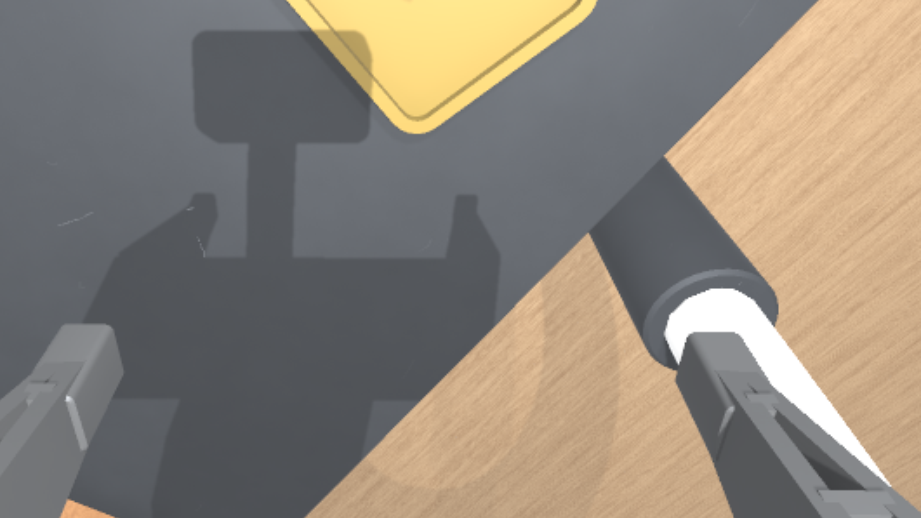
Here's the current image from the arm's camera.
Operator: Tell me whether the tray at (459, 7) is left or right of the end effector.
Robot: Right
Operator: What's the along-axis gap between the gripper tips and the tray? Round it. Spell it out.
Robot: Twenty-nine centimetres
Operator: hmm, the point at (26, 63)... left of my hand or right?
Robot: Left
